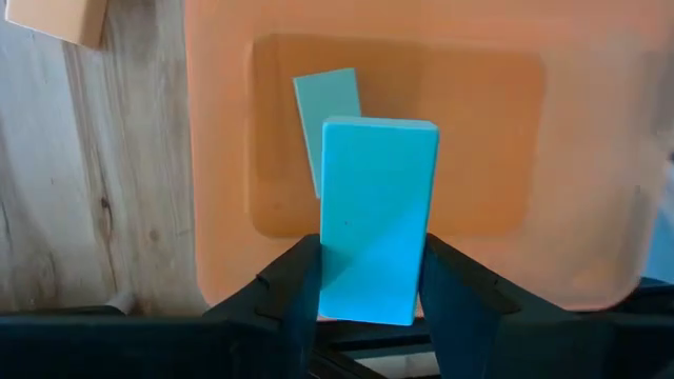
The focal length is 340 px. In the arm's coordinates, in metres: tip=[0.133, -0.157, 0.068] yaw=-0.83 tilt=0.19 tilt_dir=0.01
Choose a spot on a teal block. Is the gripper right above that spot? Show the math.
Teal block: pixel (375, 215)
Spot straight below the gripper: (371, 252)
Offset right in the image ≈ -0.002 m
Offset up in the image ≈ 0.017 m
Image right, in the arm's axes = (cos(yaw), sin(yaw)) = (cos(-0.83), sin(-0.83)) = (0.675, -0.738)
Image up, in the arm's axes = (-sin(yaw), cos(yaw)) = (0.738, 0.675)
Move = offset right × image right + offset up × image up = -0.002 × (0.675, -0.738) + 0.017 × (0.738, 0.675) = (0.011, 0.013) m
Target = tip + move = (0.133, -0.157) + (0.011, 0.013) = (0.144, -0.144) m
Length of the move = √(0.011² + 0.013²) = 0.017 m
Lined up (within 0.02 m)? 0.017 < 0.02, so yes
